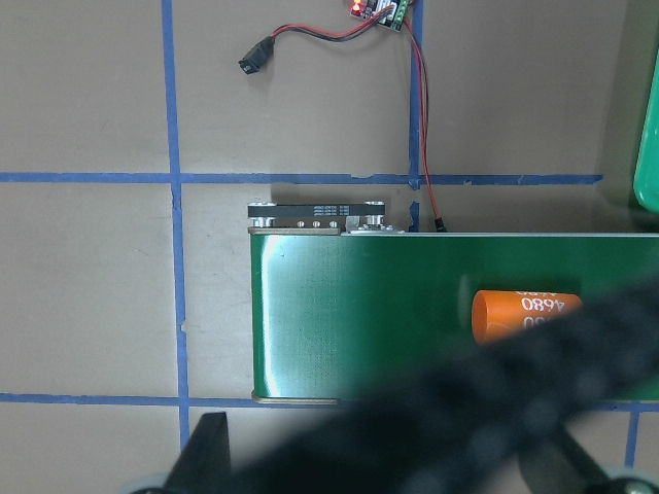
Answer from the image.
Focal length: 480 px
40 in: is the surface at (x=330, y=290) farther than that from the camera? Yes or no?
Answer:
no
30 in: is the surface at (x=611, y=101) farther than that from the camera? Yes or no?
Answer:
no
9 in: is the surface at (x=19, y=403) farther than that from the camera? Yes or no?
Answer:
yes
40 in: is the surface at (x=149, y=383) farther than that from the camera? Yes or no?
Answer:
no
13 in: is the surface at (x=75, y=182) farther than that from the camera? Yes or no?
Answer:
yes
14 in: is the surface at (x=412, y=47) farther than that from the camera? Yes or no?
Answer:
yes
